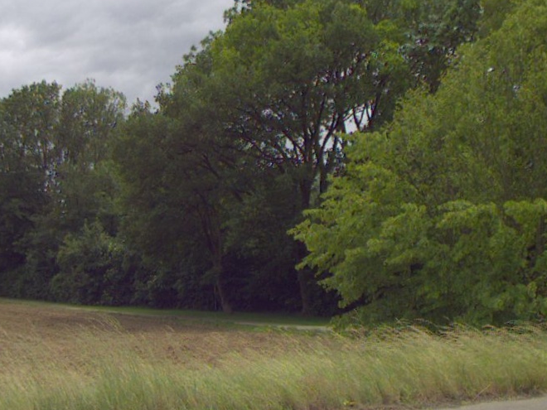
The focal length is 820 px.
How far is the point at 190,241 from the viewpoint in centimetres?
6023

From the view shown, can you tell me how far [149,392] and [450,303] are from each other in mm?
16964

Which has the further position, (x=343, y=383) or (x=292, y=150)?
(x=292, y=150)

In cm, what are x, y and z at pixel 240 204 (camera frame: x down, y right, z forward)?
(-3, -188, 4442)

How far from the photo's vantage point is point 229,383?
28.7 feet

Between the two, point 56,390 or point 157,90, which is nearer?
point 56,390

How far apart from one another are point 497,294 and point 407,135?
18.6 feet

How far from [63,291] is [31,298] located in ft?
16.7

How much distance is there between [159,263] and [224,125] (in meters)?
14.9

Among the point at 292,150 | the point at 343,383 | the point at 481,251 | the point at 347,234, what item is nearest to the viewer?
the point at 343,383

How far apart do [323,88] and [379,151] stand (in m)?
24.2

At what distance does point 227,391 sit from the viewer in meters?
8.51

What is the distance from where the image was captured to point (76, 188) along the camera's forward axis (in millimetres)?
76481

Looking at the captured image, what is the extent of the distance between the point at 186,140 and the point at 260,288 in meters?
11.9

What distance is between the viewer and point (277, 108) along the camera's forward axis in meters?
57.7

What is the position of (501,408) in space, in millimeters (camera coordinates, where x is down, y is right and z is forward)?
(2181, 2470, 9589)

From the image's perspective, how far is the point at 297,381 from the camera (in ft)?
30.0

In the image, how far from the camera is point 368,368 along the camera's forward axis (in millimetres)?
9977

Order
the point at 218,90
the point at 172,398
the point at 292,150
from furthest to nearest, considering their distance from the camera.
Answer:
1. the point at 292,150
2. the point at 218,90
3. the point at 172,398

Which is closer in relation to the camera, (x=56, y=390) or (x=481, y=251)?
(x=56, y=390)

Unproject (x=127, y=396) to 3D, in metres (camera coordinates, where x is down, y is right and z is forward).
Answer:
(1.80, -1.43, 7.83)

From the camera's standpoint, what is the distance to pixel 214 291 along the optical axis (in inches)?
2344

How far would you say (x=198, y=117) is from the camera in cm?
4708
